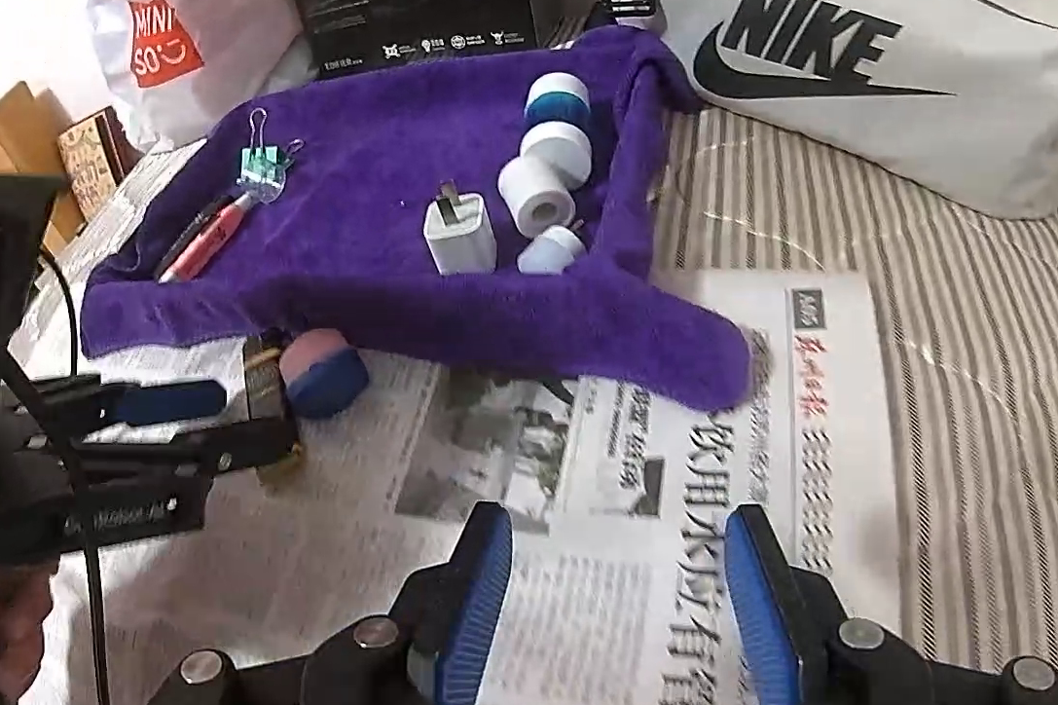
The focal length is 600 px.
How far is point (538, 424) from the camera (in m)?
0.223
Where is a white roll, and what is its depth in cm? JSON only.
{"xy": [537, 199], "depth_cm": 25.8}
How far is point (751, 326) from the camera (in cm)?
23.3
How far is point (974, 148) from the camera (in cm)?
24.4
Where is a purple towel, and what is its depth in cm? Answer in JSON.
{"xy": [338, 256], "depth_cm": 29.0}
